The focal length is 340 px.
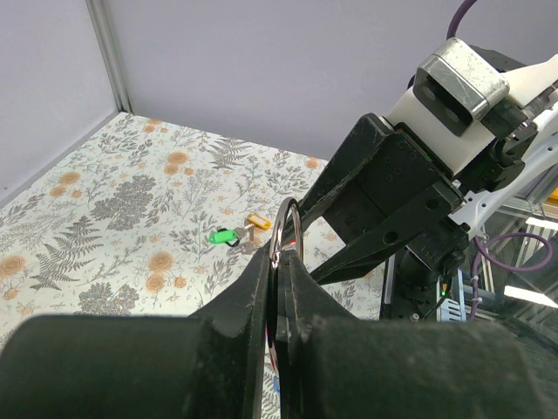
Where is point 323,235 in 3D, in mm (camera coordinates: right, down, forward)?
(78, 40, 637)

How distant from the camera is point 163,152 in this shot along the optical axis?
0.769m

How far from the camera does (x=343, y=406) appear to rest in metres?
0.028

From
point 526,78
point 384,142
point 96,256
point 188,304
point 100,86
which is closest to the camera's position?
point 526,78

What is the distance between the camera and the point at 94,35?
0.765m

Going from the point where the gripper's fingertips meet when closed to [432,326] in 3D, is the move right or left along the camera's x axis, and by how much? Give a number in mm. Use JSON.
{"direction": "right", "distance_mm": 19}

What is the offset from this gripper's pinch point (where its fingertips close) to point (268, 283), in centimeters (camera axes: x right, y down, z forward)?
(0.0, 0.4, -4.0)

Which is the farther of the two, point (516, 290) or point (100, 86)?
point (100, 86)

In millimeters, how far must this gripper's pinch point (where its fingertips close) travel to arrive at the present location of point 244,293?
57

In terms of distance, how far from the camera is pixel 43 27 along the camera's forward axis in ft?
2.115

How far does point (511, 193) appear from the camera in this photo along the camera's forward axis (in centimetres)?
45.2

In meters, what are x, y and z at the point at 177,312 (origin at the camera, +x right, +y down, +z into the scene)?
(-0.157, 0.149, 0.510)

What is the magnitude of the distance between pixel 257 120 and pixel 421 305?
55.6 centimetres

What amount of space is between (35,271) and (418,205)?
593 millimetres

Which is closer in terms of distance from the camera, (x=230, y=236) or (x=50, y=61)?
(x=230, y=236)

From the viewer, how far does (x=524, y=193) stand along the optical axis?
0.756 metres

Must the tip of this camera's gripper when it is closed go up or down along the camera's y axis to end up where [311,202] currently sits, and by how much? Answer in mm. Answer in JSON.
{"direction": "up", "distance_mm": 26}

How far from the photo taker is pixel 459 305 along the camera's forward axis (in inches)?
21.87

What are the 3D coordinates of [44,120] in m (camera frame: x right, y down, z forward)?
(-0.496, -0.195, 0.700)

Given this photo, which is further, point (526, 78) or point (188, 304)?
point (188, 304)

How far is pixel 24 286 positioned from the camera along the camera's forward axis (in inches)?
20.45

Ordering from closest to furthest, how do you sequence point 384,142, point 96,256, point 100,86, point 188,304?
1. point 384,142
2. point 188,304
3. point 96,256
4. point 100,86

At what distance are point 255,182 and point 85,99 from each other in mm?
462

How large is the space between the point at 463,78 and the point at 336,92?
23.48 inches

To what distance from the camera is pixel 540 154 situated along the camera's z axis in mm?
436

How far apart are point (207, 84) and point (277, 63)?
0.186 meters

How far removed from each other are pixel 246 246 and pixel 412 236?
1.383 ft
